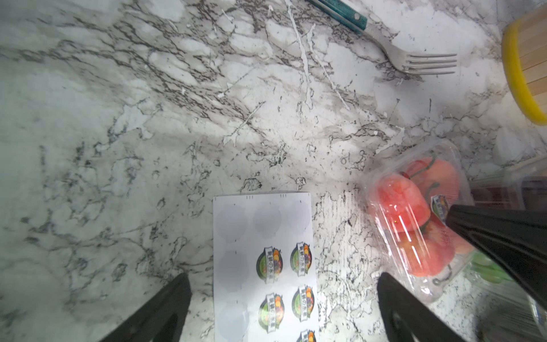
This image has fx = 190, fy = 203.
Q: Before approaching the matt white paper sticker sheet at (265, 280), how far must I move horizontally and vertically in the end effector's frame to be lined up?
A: 1.0 cm left and 3.3 cm down
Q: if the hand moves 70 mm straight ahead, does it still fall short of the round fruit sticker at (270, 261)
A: No
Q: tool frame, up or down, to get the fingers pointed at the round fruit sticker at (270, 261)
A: Down
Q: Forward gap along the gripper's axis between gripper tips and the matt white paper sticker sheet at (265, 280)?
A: 2.4 cm
